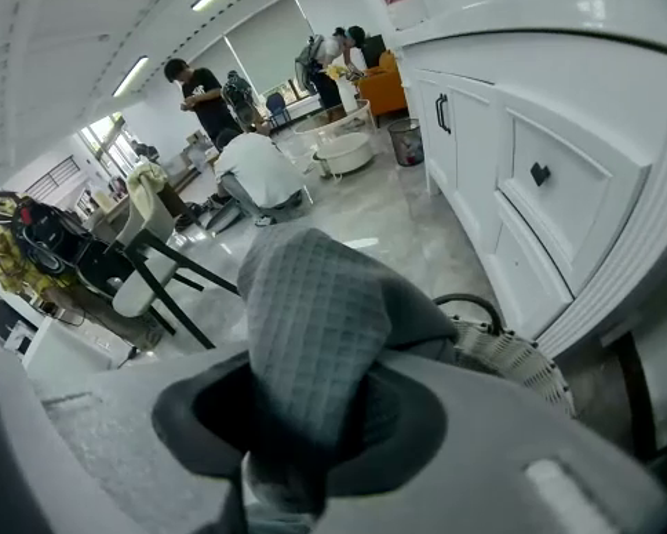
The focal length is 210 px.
closer one (the spot at x=374, y=169, the spot at x=193, y=213)	the spot at x=374, y=169
the spot at x=473, y=282 camera depth	0.77 meters
camera depth of the spot at x=296, y=55	3.08 meters
the spot at x=236, y=192 depth beyond the spot at x=390, y=236	0.22 meters
